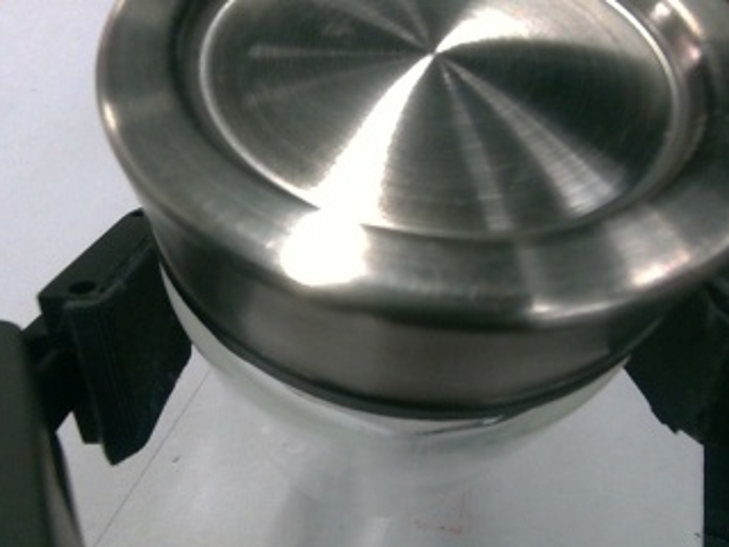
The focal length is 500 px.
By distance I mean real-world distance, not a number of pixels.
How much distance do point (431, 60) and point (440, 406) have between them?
47 millimetres

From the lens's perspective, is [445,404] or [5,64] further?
[5,64]

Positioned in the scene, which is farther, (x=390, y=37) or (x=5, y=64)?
(x=5, y=64)

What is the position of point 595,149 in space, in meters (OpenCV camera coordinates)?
(0.029, -0.016, 0.062)

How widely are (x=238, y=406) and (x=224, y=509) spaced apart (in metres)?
0.039

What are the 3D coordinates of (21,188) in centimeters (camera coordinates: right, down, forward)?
(-18.4, -4.6, 26.3)

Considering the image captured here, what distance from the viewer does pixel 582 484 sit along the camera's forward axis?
0.192m

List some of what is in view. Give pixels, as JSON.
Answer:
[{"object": "clear jar", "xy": [392, 454]}]

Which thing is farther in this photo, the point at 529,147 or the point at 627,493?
the point at 627,493

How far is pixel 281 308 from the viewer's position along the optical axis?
54 mm

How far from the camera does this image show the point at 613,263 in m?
0.052

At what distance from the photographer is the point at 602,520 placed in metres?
0.185

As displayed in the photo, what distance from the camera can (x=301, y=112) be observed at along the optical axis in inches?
2.53

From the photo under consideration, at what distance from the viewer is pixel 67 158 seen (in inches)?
10.93

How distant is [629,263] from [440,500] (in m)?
0.160

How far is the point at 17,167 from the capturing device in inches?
10.68

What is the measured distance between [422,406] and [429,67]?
0.046m

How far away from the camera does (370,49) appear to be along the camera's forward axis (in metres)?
0.070
